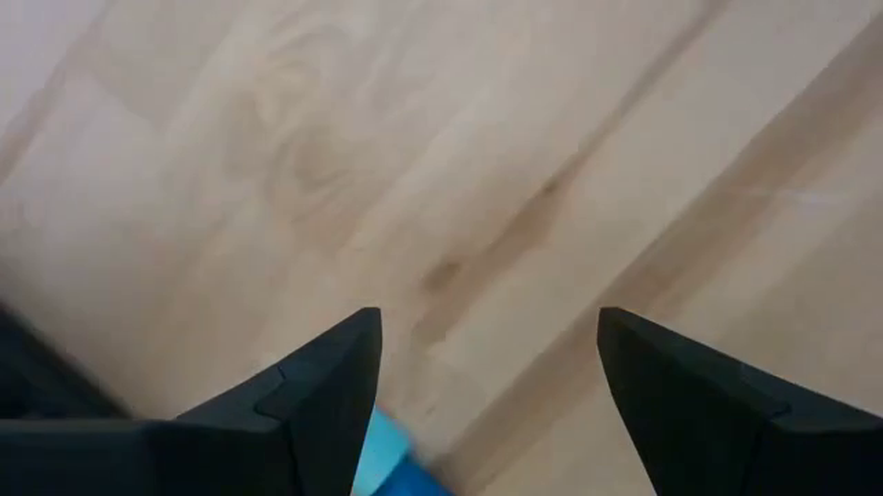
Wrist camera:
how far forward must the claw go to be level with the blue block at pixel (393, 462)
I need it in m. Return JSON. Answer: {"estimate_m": 0.054}
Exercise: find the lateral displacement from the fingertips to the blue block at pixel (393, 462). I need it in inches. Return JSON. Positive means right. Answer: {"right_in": -1.3}
